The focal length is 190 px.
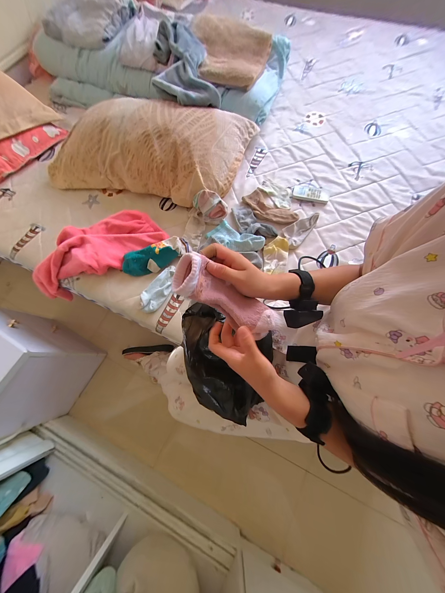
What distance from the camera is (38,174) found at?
0.79 m

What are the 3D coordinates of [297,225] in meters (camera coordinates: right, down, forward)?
(0.258, -0.244, 0.666)

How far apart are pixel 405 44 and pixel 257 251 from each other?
4.832 feet

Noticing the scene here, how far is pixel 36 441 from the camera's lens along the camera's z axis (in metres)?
0.76

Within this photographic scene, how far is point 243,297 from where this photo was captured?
0.995 ft

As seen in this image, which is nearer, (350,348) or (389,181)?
(350,348)

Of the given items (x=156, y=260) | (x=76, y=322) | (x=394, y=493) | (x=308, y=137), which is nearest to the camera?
(x=394, y=493)

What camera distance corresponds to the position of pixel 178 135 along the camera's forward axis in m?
0.63

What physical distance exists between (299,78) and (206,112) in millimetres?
717

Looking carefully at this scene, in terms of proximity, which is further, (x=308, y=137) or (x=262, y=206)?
(x=308, y=137)

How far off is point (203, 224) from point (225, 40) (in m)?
0.79

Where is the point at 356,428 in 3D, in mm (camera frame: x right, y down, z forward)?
(161, 158, 232)

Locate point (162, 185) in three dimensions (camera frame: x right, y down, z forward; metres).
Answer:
(-0.213, -0.399, 0.695)

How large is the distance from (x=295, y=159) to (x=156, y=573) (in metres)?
1.46

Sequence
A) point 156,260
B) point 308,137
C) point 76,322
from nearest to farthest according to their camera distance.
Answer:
point 156,260 < point 308,137 < point 76,322

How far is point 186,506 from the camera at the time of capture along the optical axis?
0.74 metres

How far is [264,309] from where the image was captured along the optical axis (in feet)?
0.98

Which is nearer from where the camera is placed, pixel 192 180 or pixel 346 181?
pixel 192 180

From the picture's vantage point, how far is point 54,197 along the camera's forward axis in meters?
0.76

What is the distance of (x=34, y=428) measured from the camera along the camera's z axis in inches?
31.16

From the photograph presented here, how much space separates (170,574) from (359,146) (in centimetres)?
164.1

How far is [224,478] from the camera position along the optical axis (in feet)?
3.51

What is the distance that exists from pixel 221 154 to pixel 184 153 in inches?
5.26
